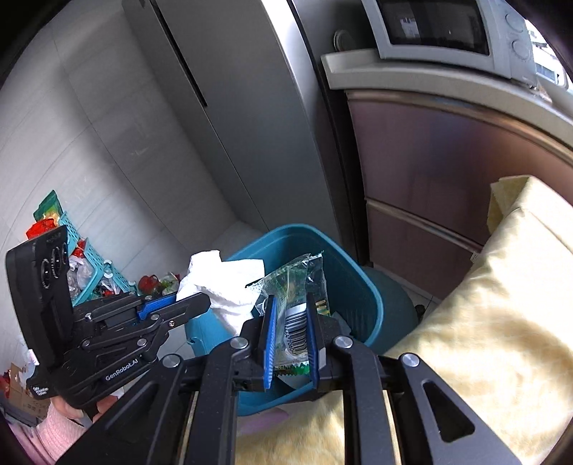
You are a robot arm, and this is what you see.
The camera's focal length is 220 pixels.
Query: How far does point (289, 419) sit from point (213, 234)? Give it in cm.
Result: About 144.7 cm.
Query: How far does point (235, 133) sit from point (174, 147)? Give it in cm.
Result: About 59.4 cm.
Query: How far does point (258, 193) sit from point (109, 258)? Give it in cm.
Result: About 97.9 cm.
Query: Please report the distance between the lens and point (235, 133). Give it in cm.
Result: About 68.4 cm.
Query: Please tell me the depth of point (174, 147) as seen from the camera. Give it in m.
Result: About 1.029 m.
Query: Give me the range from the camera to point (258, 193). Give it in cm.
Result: About 93.3 cm.
